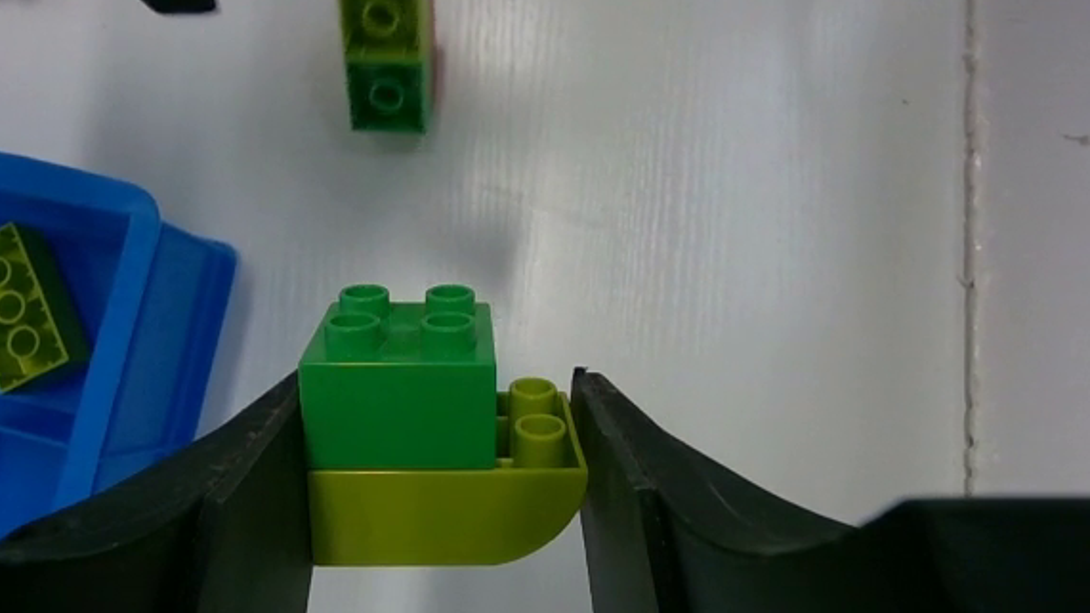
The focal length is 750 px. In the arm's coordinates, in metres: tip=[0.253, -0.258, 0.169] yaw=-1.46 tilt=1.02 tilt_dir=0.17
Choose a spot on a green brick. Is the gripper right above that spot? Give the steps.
Green brick: at (399, 388)
Going straight down, the gripper lands at: (452, 390)
Error right in the picture ≈ -0.004 m
Error up in the picture ≈ 0.000 m
Picture right, in the arm's axes = (cos(yaw), sin(yaw)) = (cos(-1.46), sin(-1.46)) = (0.111, -0.994)
Picture up, in the arm's axes = (-sin(yaw), cos(yaw)) = (0.994, 0.111)
Move = error right × picture right + error up × picture up = -0.004 × (0.111, -0.994) + 0.000 × (0.994, 0.111) = (0.000, 0.004) m
Goal = tip + move = (0.253, -0.258) + (0.000, 0.004) = (0.253, -0.254) m
Distance to move = √(0.000² + 0.004²) = 0.004 m
Lined up (within 0.02 m)? 0.004 < 0.02, so yes
